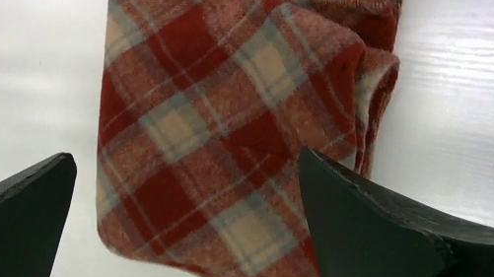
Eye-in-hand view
1. Left or right of the claw is the cloth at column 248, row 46? Use a full sentence.
Relative to the end effector, the cloth falls on the right.
